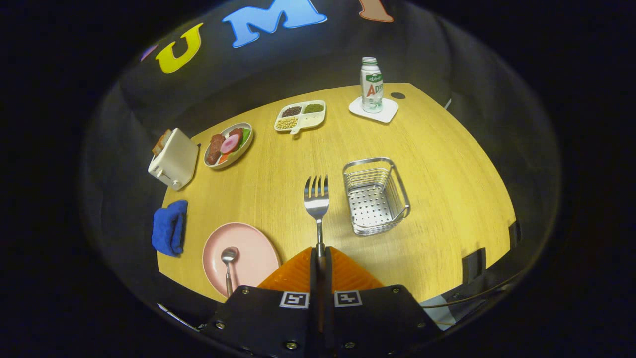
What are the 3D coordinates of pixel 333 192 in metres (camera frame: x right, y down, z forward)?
(0.020, 0.015, 0.290)

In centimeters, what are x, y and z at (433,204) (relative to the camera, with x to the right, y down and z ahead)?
(20.0, 4.0, 24.4)

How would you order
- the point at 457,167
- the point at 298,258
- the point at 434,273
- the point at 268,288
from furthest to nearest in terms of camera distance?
the point at 457,167, the point at 434,273, the point at 298,258, the point at 268,288

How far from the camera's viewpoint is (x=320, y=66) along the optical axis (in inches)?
17.00

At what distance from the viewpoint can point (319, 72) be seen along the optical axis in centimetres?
45.3

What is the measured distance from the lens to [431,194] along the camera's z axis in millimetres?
252

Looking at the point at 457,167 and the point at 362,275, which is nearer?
the point at 362,275

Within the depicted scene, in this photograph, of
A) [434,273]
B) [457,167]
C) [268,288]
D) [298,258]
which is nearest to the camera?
[268,288]

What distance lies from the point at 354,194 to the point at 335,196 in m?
0.034

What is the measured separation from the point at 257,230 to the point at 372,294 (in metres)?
0.239

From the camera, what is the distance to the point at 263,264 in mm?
237

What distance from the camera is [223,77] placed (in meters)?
0.422

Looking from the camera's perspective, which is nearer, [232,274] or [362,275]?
[362,275]

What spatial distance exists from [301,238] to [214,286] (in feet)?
0.741

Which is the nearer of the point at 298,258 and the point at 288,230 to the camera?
the point at 298,258

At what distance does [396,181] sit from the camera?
26.9 centimetres

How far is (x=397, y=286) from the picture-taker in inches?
2.56

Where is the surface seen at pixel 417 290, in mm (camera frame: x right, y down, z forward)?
(156, 197, 176)

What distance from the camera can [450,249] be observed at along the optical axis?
0.642 feet

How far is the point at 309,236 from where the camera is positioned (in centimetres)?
25.6

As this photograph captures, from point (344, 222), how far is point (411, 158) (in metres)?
0.191

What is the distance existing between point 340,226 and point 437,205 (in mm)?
185

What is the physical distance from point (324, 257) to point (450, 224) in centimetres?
25.3
